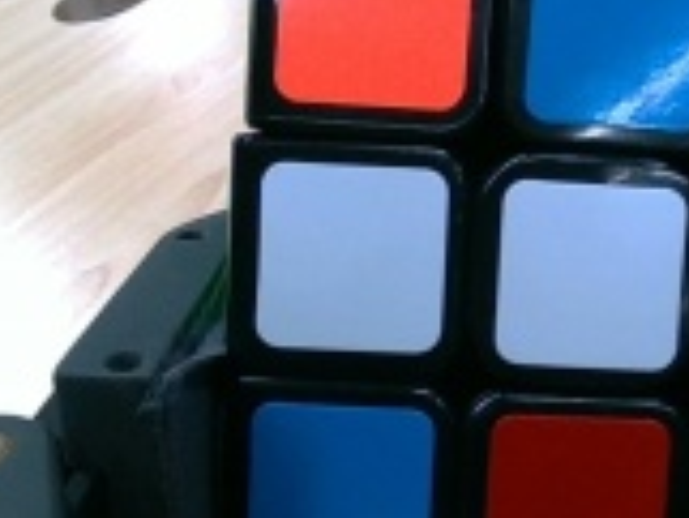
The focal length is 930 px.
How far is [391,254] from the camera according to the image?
3.22 inches

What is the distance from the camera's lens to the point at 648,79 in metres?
0.08

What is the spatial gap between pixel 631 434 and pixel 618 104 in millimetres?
29

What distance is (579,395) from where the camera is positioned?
82 millimetres

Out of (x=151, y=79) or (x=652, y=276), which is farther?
(x=151, y=79)

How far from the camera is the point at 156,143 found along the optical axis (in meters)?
0.33

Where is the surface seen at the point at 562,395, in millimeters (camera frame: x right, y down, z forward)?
(20, 12, 82)

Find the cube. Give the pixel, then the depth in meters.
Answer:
(588, 250), 0.079 meters

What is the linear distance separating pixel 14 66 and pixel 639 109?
37.2 cm

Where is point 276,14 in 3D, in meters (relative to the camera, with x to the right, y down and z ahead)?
(-0.006, -0.021, 0.081)

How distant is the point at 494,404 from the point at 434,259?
0.046 ft

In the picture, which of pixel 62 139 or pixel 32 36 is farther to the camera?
pixel 32 36

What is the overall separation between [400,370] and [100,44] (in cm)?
35.1

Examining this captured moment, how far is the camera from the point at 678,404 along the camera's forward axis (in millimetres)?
80

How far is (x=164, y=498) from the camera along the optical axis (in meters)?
0.08

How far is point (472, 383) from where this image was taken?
84 mm

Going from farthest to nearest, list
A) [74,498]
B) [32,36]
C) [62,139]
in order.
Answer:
[32,36]
[62,139]
[74,498]

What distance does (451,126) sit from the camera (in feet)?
0.26
